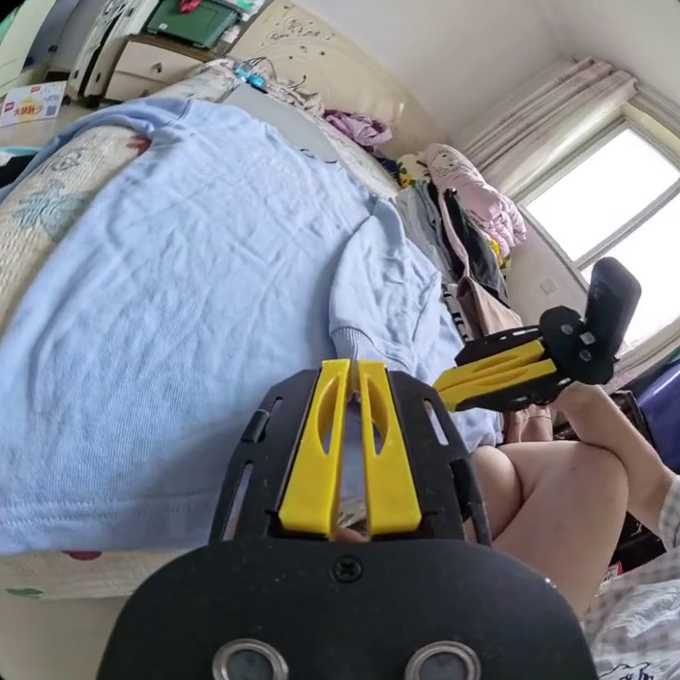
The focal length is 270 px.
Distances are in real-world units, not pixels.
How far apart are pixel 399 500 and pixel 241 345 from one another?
12.4cm

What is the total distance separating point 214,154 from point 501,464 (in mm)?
544

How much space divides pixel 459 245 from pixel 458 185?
90.8 cm

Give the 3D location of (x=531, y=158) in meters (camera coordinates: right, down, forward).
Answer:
(1.331, -1.324, 1.377)

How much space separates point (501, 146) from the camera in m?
1.52

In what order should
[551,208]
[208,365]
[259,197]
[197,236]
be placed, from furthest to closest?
[551,208] > [259,197] > [197,236] > [208,365]

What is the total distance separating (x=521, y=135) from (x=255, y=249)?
234.0 cm

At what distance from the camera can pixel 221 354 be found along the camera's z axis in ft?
0.47

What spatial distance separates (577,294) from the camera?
1.22 m

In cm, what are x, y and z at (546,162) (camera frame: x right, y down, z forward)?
(148.8, -134.9, 138.7)

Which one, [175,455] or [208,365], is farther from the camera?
[208,365]

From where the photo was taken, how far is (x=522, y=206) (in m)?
1.68

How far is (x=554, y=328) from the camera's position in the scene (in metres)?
0.17

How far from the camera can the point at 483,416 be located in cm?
33.1

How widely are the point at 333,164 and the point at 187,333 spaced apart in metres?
0.59

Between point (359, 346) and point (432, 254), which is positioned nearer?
point (359, 346)

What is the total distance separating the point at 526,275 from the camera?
4.830 feet

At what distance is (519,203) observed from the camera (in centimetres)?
169.3

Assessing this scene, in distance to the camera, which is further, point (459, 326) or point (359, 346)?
point (459, 326)

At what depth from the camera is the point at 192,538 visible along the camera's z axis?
3.37 inches

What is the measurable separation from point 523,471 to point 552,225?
2078 mm

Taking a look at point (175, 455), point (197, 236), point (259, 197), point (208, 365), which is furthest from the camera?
point (259, 197)

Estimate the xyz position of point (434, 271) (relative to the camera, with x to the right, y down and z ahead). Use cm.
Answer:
(19.2, -14.2, 52.4)
